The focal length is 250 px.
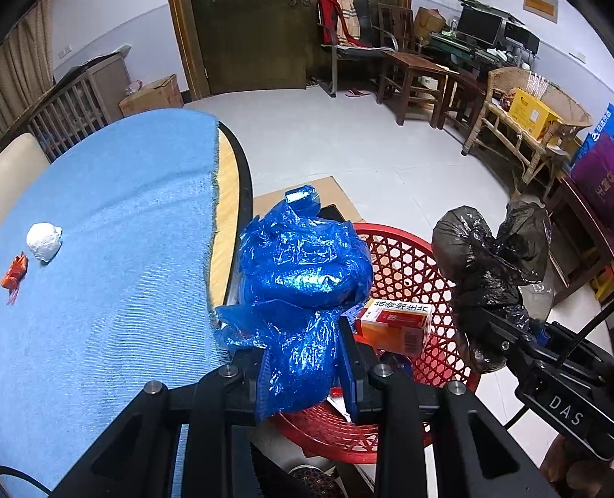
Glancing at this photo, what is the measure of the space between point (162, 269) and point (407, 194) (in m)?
1.19

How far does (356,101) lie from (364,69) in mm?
662

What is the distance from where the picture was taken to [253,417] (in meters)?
0.06

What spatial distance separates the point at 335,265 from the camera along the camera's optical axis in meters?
0.11

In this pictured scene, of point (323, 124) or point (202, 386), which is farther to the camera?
point (323, 124)

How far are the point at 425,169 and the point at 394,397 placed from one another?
1498 millimetres

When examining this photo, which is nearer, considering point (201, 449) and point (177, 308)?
point (201, 449)

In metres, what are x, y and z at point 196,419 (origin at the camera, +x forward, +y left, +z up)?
(0.051, 0.030, -0.046)

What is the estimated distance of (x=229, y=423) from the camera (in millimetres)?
57

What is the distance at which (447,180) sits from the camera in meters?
1.25

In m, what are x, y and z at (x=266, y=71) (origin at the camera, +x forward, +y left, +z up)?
(1.925, 0.365, 1.698)

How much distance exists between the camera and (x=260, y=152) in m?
1.38

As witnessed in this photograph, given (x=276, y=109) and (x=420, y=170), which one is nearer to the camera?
(x=420, y=170)

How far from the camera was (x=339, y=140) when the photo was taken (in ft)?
4.78

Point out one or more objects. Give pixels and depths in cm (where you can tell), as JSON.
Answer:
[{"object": "red basket", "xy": [408, 266]}, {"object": "bench", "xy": [111, 242], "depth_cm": 22.6}, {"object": "blue bag", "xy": [302, 274], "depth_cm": 10.8}]

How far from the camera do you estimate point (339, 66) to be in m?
2.02

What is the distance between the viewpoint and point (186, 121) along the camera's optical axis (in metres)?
0.39

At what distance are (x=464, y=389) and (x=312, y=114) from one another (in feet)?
6.39
